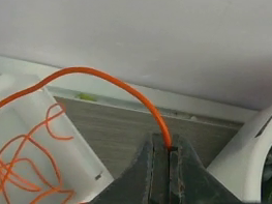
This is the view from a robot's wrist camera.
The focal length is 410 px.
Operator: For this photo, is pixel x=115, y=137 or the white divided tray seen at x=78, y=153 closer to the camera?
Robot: white divided tray seen at x=78, y=153
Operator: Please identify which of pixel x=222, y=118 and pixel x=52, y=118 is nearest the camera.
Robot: pixel x=52, y=118
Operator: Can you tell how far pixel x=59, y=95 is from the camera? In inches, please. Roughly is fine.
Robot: 17
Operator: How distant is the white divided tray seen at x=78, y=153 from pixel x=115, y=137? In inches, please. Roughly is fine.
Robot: 3
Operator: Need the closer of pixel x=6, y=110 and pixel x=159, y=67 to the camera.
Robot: pixel x=6, y=110
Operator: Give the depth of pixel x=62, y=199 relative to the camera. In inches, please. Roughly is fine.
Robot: 15
